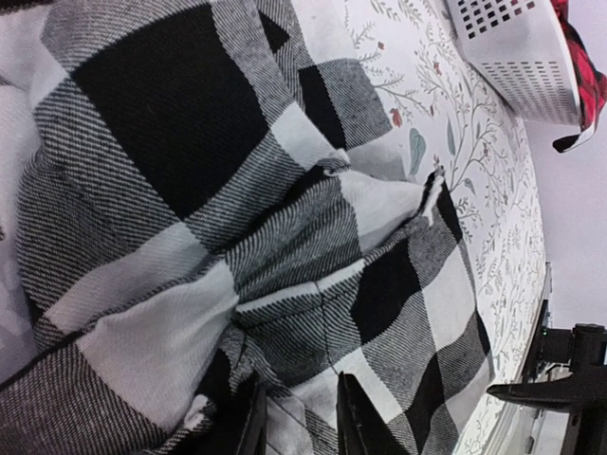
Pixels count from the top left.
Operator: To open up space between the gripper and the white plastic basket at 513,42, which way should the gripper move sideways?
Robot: left
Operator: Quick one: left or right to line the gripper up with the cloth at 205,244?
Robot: left
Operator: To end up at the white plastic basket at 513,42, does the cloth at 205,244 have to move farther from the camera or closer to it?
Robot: farther
